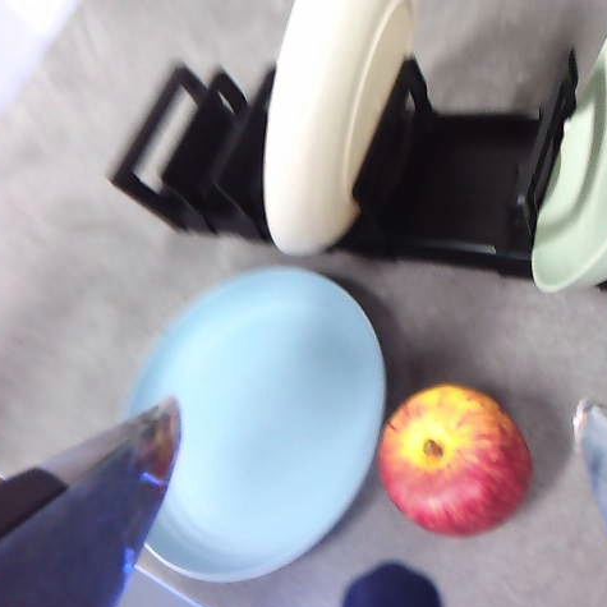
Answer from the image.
If this photo were printed and then turned round through a full circle, which side would the apple at (454, 454) be on, right or left?
=> Right
If the photo were mistakenly rotated 180 degrees and then flipped left-to-right, which side of centre would the apple at (454, 454) be on, left or right?
=> Right
